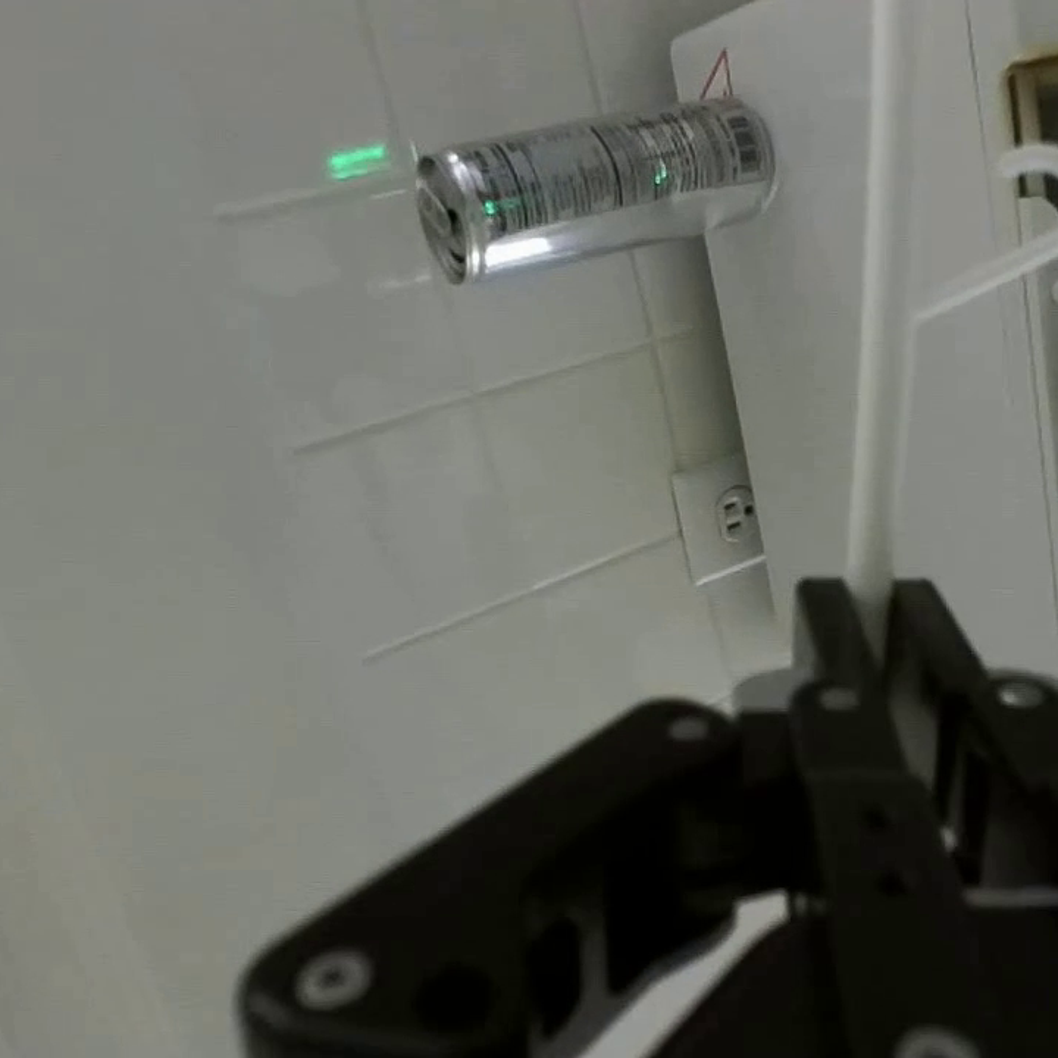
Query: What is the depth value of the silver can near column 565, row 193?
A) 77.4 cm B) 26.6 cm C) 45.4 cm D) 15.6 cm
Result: C) 45.4 cm
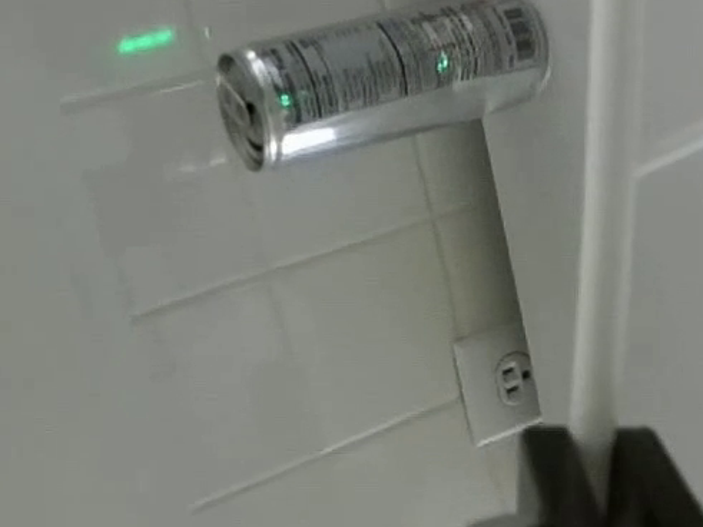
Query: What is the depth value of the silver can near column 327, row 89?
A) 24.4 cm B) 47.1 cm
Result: B) 47.1 cm
